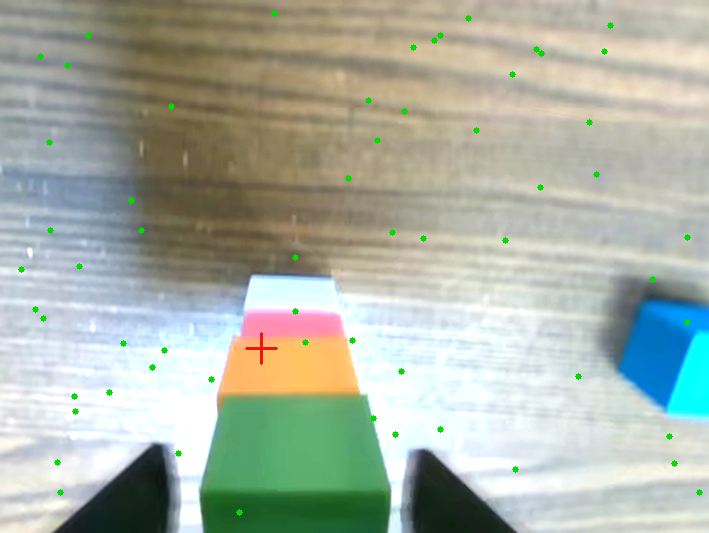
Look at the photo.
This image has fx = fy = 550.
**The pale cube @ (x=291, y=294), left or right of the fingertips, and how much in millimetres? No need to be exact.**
left by 4 millimeters

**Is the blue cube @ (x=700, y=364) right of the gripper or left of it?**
right

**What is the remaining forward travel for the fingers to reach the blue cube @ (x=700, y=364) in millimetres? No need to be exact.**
about 60 millimeters

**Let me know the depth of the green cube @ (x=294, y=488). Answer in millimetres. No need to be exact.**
about 76 millimeters

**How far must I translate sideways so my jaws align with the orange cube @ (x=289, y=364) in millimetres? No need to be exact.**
left by 2 millimeters

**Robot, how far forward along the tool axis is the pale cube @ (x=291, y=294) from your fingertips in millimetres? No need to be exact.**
about 65 millimeters

